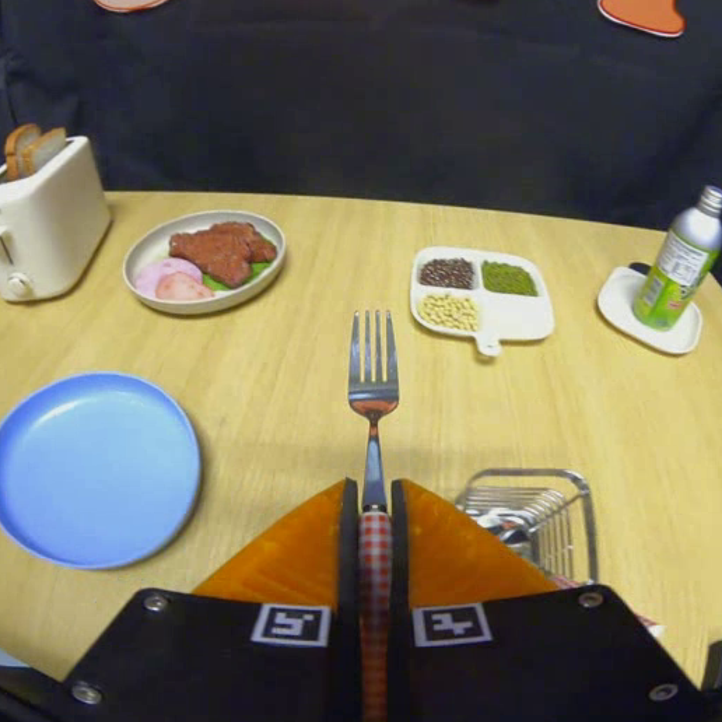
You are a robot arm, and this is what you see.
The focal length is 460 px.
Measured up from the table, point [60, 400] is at 1.0 inches.
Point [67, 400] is 0.9 inches above the table.
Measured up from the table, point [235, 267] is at 1.1 inches.
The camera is 12.8 inches above the table.
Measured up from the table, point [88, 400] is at 0.7 inches.
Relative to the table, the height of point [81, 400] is 0.7 inches.
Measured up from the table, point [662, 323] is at 0.6 inches.
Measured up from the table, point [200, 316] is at 0.0 inches.
